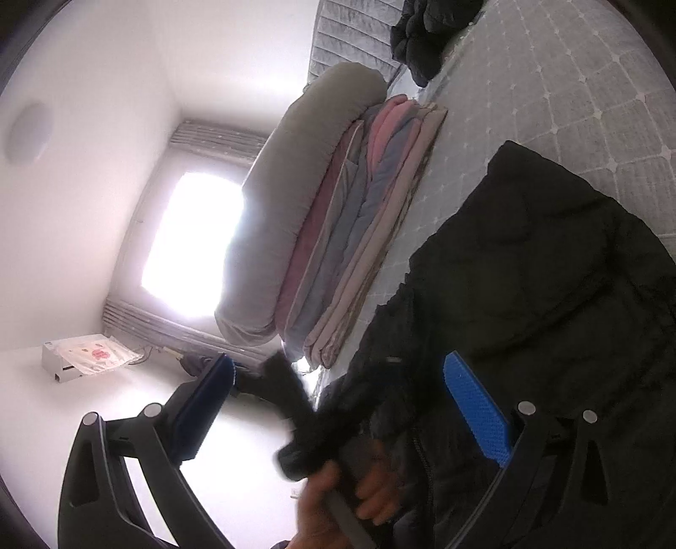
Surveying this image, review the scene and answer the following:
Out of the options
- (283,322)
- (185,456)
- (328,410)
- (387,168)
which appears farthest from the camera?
(283,322)

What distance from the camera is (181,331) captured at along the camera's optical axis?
215.8cm

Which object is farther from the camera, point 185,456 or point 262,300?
point 262,300

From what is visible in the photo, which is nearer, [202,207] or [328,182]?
[328,182]

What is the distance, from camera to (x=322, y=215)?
69.3cm

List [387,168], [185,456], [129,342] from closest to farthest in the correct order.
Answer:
[185,456], [387,168], [129,342]

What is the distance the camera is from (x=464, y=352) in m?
0.255

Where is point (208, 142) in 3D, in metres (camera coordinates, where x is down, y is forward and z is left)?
(-1.662, 2.489, 1.557)

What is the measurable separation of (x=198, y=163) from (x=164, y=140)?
1.964ft

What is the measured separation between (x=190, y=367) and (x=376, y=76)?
99.62 inches

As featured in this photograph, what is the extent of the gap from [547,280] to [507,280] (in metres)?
0.054

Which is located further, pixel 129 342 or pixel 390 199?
pixel 129 342

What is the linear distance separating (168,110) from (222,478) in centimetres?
347.9

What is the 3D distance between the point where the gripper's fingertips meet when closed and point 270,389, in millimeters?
132

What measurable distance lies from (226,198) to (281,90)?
4.110 ft

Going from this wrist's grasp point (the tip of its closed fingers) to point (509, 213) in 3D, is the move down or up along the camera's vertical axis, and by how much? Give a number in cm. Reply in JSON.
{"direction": "up", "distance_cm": 11.3}

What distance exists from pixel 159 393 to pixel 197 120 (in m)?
3.137

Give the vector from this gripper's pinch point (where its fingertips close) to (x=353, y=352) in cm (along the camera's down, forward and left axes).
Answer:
(15.9, 56.6, -4.0)

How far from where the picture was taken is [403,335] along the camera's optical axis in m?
0.405

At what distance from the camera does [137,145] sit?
1.756 meters

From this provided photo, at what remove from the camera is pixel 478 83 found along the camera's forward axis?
386 mm

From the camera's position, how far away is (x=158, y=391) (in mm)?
1607

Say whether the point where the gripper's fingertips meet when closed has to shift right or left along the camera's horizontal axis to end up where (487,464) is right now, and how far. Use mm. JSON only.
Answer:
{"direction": "right", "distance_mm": 132}

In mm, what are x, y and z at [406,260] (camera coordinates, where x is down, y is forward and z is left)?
(-47, 554, -148)

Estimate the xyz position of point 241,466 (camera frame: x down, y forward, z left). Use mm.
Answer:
(1190, 1272, 628)

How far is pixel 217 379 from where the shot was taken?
0.296 feet

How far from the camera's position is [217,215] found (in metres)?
2.420
